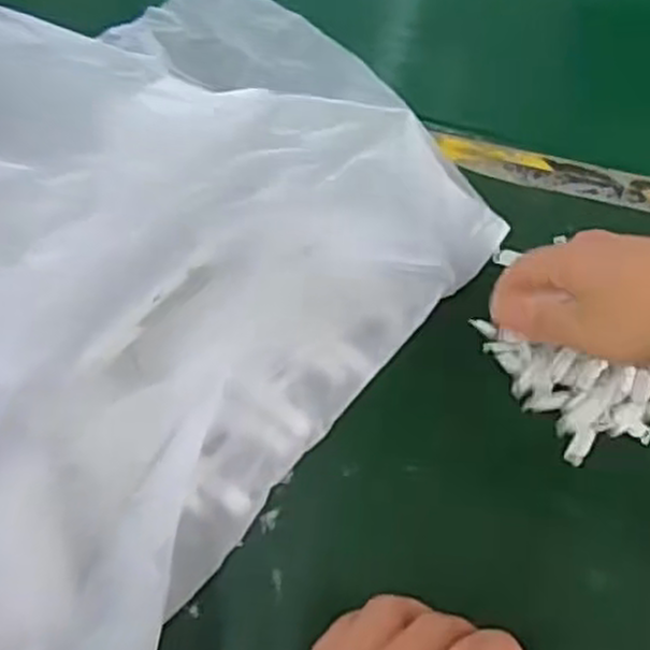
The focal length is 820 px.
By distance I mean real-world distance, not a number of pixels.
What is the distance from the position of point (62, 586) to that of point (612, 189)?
0.336 m

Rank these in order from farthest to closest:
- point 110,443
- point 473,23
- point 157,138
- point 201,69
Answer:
point 473,23
point 201,69
point 157,138
point 110,443

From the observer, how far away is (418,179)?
1.305ft

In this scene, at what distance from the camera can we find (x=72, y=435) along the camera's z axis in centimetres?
36.8

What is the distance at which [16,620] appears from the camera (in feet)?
1.077

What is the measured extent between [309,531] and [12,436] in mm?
131

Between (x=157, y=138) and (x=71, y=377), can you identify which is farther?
(x=157, y=138)

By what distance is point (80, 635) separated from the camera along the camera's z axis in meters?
0.324

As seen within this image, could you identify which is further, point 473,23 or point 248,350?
point 473,23

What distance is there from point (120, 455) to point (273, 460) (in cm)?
6.4

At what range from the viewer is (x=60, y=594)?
1.110ft

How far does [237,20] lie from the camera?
51.0 centimetres

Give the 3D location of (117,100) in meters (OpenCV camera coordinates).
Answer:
(-0.108, -0.119, 0.432)

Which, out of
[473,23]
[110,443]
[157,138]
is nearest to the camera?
[110,443]

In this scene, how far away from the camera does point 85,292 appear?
1.278 feet

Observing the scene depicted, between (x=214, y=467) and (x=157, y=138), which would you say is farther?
(x=157, y=138)

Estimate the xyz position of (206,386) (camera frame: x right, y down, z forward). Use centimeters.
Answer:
(-5.1, 2.6, 37.6)

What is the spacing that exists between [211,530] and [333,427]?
0.067 metres

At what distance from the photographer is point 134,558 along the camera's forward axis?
336mm

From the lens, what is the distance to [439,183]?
1.344 feet

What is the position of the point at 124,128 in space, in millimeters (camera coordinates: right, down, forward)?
(-103, -102, 426)

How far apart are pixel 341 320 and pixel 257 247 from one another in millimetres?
53

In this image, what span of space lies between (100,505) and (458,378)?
16.4 cm
